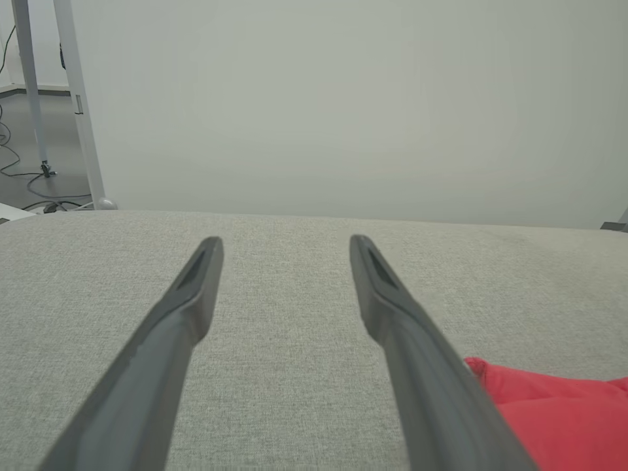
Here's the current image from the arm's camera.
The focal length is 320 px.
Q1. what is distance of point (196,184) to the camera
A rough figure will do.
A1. I'd estimate 55 centimetres.

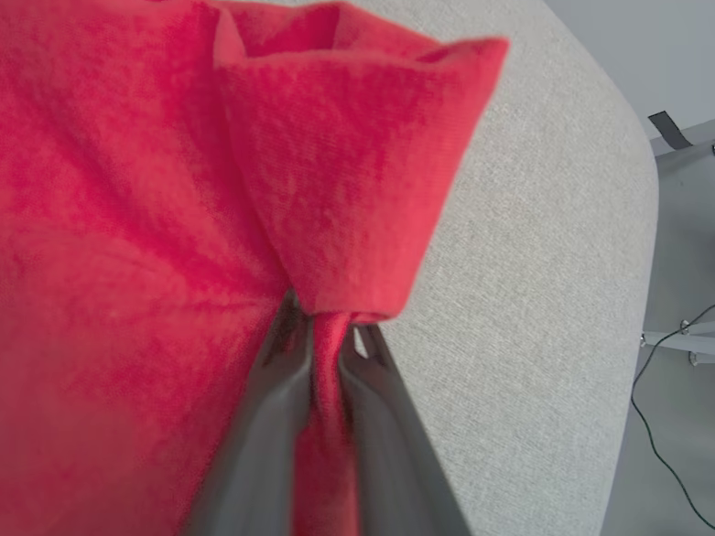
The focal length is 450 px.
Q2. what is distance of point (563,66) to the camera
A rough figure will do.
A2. I'd estimate 32 centimetres.

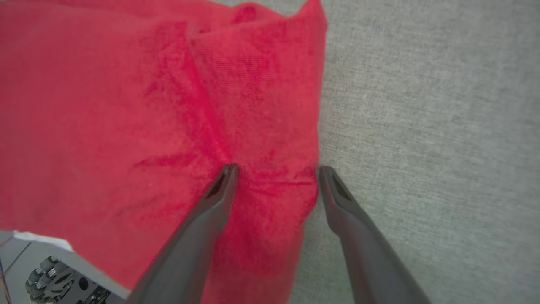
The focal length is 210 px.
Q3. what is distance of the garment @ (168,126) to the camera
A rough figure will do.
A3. I'd estimate 12 centimetres.

